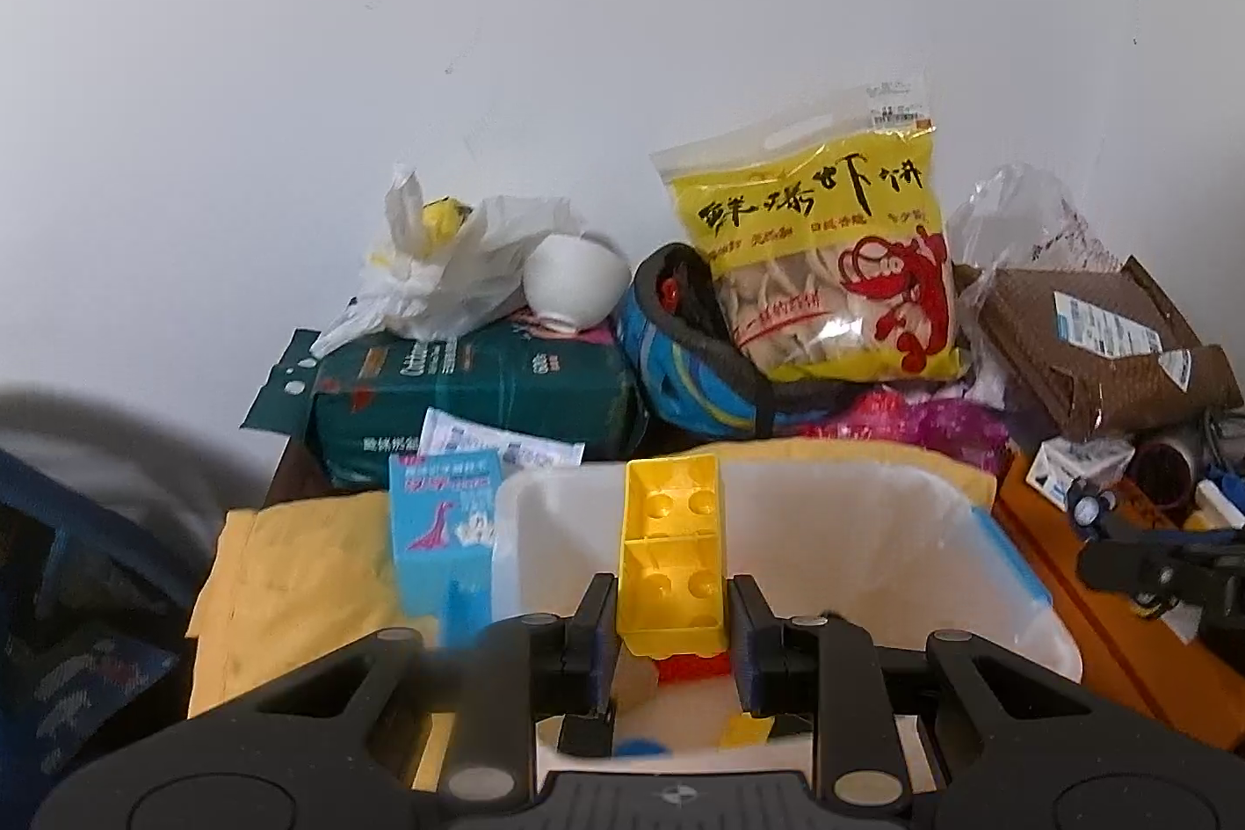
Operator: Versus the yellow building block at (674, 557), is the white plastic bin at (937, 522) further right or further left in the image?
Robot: right
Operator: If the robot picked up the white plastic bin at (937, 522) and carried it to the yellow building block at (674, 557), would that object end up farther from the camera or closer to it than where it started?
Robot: closer
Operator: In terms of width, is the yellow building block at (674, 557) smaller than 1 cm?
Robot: no
